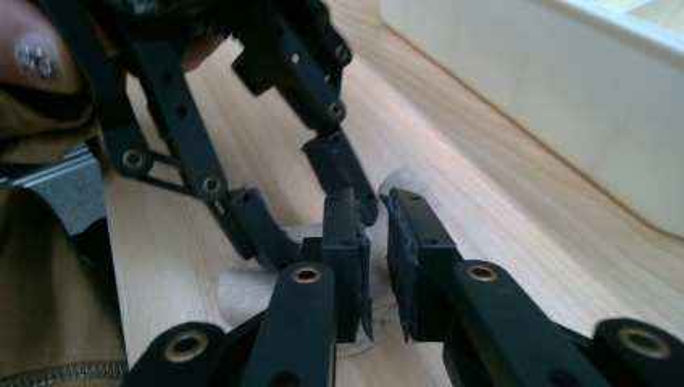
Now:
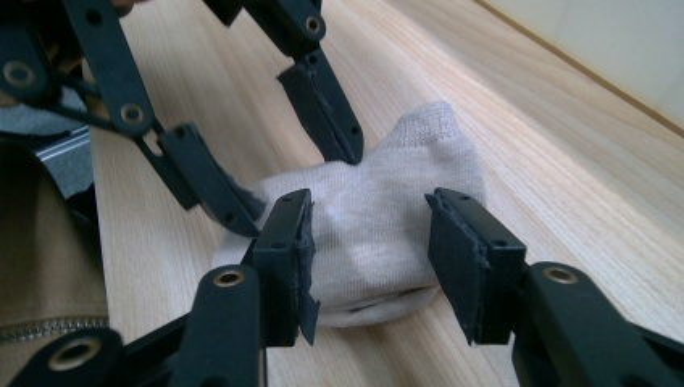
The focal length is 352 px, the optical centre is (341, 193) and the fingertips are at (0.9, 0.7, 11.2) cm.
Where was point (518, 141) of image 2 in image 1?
[480, 199]
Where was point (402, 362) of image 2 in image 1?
out of view
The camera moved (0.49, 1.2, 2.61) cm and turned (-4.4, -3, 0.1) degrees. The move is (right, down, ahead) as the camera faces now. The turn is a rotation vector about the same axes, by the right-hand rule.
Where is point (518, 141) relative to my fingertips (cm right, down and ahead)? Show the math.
Same point in image 1: (480, 199)
Lens distortion: small
Without the rotation = (480, 199) rotated by (4.4, 3, -0.1) degrees = (502, 172)
Disparity in y = 172 - 141 = 31 px
Pixels from centre = 172 - 193 = -21 px
Depth = (focal length * move down - pixels from centre * move ahead) / disparity = (352 * 1.2 - (-21) * 2.61) / 31 = (422.4 - (-54.81)) / 31 = 477.21 / 31 = 15.4 cm
Right of the camera = (x - centre x) * depth / focal length = (518 - 341) * 15.4 / 352 = 7.7 cm
Down from the camera = (y - centre y) * depth / focal length = (141 - 193) * 15.4 / 352 = -2.3 cm
Offset = (right, down, depth) - fingertips = (7.7, -2.3, 15.4) - (0.9, 0.7, 11.2) = (6.8, -3.0, 4.2) cm
Between the fingers? no
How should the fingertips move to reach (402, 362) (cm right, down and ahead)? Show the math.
Same point in image 1: out of view, so can't triangulate
Estimated depth ~ 10.9 cm
Right of the camera = (x - centre x) * depth / focal length = (402 - 341) * 10.9 / 352 = 1.9 cm
Down from the camera = (y - centre y) * depth / focal length = (362 - 193) * 10.9 / 352 = 5.2 cm
Offset = (right, down, depth) - fingertips = (1.9, 5.2, 10.9) - (0.9, 0.7, 11.2) = (1.0, 4.5, -0.3) cm
Between the fingers? no
